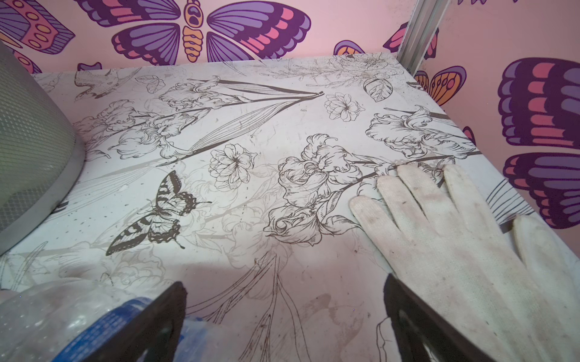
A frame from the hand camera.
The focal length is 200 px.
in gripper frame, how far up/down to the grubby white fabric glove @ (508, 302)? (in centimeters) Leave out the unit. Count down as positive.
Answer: 5.6
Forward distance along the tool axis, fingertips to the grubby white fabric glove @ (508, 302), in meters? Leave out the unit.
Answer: 0.035
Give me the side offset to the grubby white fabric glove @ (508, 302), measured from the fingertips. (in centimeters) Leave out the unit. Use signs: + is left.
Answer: -16.4
